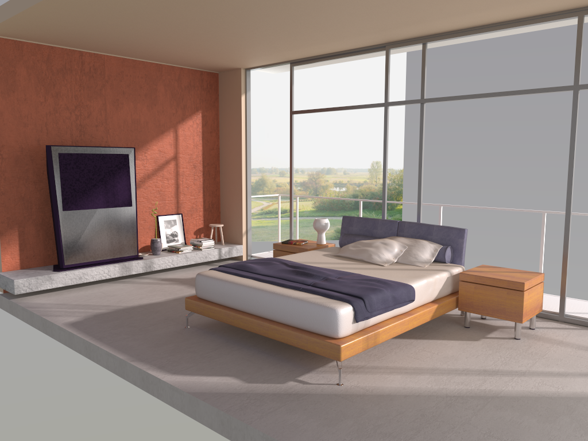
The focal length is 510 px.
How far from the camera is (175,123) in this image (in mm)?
8068

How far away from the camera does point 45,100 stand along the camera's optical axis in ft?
21.7

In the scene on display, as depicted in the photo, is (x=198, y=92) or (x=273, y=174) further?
(x=273, y=174)

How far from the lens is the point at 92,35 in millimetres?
6110

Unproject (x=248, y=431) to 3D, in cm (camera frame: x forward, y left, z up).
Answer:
(323, 29, -134)

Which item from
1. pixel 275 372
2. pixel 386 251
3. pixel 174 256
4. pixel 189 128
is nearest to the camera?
pixel 275 372

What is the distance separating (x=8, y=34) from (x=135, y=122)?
6.48ft

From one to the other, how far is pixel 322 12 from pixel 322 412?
3820 mm

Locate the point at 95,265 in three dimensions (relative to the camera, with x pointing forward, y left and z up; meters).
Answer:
(6.75, 2.64, -0.60)

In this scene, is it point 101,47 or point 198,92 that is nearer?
point 101,47

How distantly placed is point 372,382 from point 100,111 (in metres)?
5.44

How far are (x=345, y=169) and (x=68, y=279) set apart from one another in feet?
67.1

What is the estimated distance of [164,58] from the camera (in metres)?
7.45

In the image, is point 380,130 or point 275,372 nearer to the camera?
point 275,372

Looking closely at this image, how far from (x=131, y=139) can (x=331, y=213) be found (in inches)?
748

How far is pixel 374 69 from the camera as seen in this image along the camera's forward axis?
2546 cm

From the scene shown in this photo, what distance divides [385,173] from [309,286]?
2730 mm

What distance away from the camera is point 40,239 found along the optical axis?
669 centimetres

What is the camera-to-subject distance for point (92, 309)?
5716 millimetres

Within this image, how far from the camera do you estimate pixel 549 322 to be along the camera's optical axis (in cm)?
529

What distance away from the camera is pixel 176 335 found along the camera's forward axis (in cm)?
489

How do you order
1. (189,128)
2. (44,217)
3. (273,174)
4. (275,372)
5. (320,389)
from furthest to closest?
1. (273,174)
2. (189,128)
3. (44,217)
4. (275,372)
5. (320,389)

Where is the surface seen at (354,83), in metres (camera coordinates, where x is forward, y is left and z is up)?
(25.41, -3.02, 6.83)
